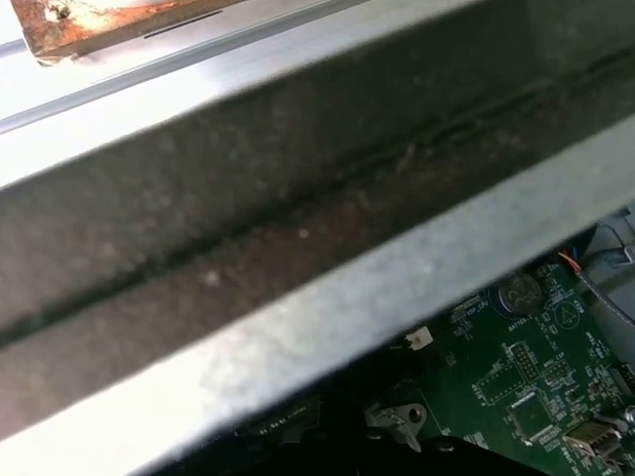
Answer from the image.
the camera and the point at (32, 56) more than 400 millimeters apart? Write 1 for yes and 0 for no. 0
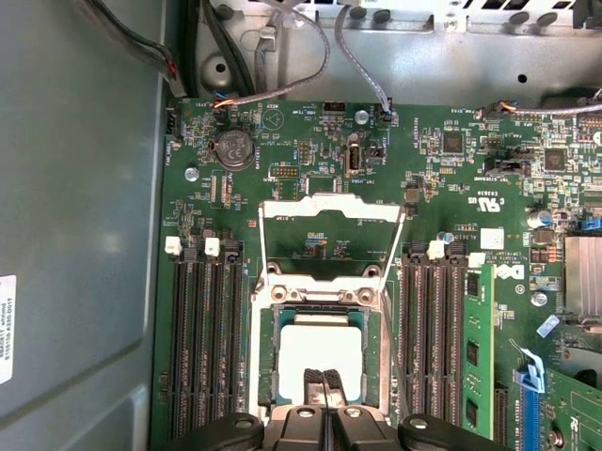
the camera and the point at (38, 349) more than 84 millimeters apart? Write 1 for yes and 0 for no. 1
